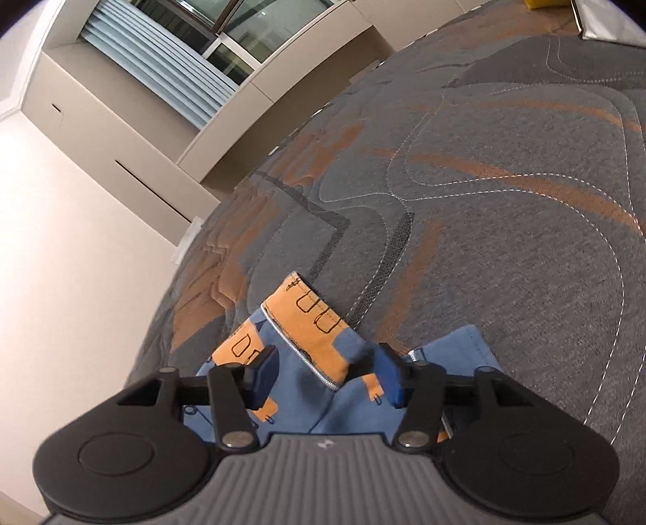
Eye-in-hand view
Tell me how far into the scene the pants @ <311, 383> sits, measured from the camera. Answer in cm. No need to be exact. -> 18cm, roughly.
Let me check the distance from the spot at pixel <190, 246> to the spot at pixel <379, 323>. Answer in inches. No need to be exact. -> About 45in.
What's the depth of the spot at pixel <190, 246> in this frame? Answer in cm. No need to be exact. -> Estimated at 116cm.
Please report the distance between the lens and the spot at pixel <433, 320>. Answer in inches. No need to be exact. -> Depth: 7in.
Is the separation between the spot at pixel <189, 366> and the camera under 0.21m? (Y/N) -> N
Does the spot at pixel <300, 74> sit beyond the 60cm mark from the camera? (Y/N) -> Y
